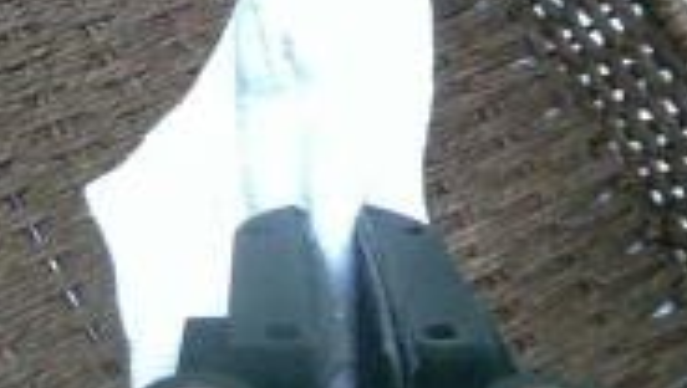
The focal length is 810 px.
1. dist the white-looking sock at x=334, y=95 to the spot at x=520, y=192 (meters)? Return JSON.
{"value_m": 0.186}
2. Looking at this photo, is the spot at x=550, y=207 farther from the camera than the white-looking sock at x=334, y=95? Return JSON.
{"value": true}
3. Estimate the camera's range to the spot at x=386, y=113. (in meters) Return JSON.
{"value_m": 0.121}
